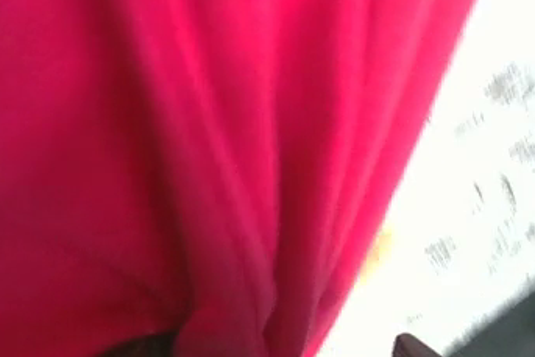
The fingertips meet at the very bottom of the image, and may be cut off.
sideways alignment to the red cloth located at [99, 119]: 2.9 centimeters to the left
